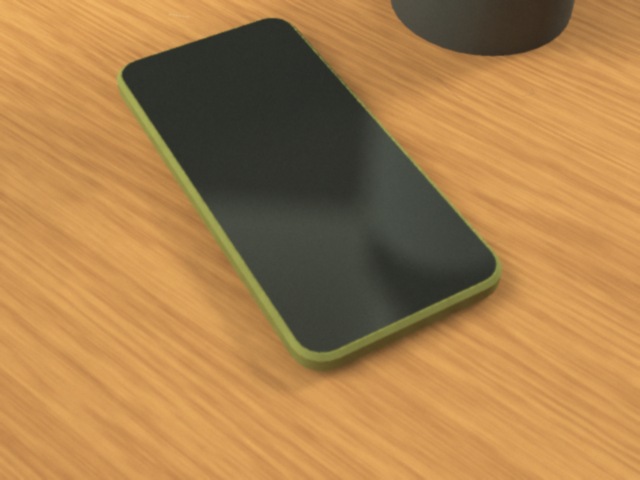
**Question:** Range to the phone at (x=307, y=192)?
**Answer:** About 328 mm from the camera.

**Question:** Find the depth of the spot at pixel (x=447, y=160).
**Answer:** Somewhere near 351 mm.

**Question:** How far is the spot at pixel (x=157, y=62) from the phone at (x=307, y=192)?
**Answer:** The distance is about 87 mm.

**Question:** Need to know if the spot at pixel (x=425, y=287) is further from the camera than the spot at pixel (x=402, y=129).
**Answer:** No.

**Question:** Is the spot at pixel (x=125, y=225) less than 150 mm from the camera?
**Answer:** No.

**Question:** Order the spot at pixel (x=157, y=62) and the spot at pixel (x=575, y=379) by distance to the camera: which is closest?
**Answer:** Going with the spot at pixel (x=575, y=379).

**Question:** How far apart are the spot at pixel (x=125, y=225) and the spot at pixel (x=602, y=182) in real space, point to point?
**Answer:** 165 mm

**Question:** What is the depth value of the spot at pixel (x=602, y=182)?
**Answer:** The depth is 345 mm.

